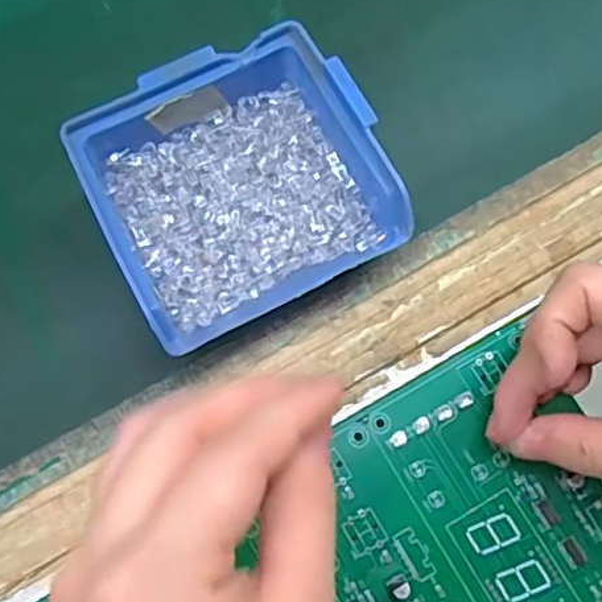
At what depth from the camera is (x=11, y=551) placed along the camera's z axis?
0.27 metres

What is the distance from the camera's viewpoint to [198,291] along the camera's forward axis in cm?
28.2

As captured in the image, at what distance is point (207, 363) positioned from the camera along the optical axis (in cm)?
29.0

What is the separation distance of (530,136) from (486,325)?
86mm

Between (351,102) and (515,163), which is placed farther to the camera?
(515,163)

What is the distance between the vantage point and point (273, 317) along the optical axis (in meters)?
0.29

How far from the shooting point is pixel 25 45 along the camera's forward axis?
334mm

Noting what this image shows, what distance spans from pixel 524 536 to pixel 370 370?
8.5 cm

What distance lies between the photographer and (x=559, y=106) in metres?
0.33

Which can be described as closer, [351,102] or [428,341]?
[351,102]

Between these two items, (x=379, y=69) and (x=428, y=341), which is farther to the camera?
(x=379, y=69)

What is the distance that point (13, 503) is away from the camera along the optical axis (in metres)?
0.27

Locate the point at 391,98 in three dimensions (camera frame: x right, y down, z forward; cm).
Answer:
(4.0, -9.0, 32.9)

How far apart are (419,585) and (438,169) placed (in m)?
0.17

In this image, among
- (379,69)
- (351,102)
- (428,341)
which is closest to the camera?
(351,102)

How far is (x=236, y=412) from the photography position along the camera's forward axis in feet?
0.64

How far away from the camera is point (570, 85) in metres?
0.33

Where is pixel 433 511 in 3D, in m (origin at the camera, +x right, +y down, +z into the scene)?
(0.051, 0.081, 0.285)

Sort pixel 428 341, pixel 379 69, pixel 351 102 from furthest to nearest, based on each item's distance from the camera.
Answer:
pixel 379 69
pixel 428 341
pixel 351 102

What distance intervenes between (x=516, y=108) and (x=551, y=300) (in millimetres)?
116

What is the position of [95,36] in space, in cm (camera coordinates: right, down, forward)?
(-9.4, -12.1, 33.7)

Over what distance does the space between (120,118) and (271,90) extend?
64mm

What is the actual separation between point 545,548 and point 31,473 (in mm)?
196
